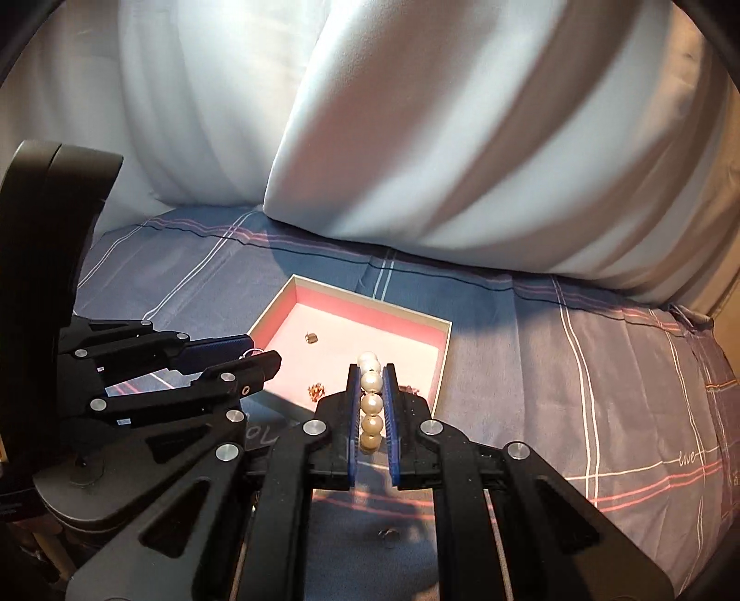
Q: Could you estimate how far the spot at <133, 255> is from the camera? Reply in plain English.
A: Looks like 431 mm.
Q: Give the depth of the spot at <401, 247> relative to the camera. Reply in plain English.
A: Roughly 407 mm.
Q: The spot at <401, 247> from the spot at <440, 332>, distance? Reply in plain English.
A: Looks like 148 mm.
